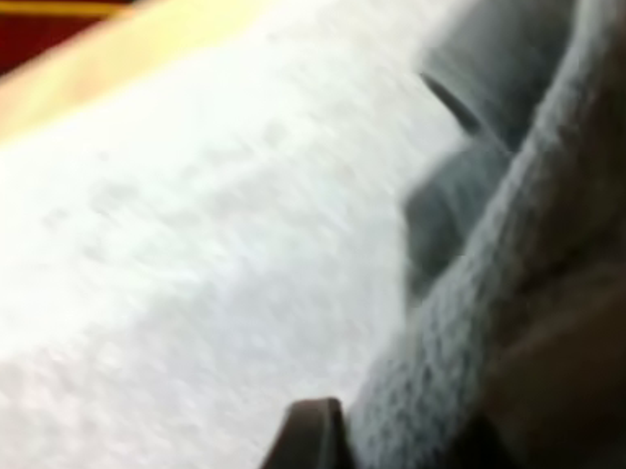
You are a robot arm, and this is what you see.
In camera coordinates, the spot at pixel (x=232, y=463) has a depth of 39.1 cm.
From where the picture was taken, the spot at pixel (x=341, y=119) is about 41.6 cm away.
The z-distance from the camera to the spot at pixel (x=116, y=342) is 46.8 cm.
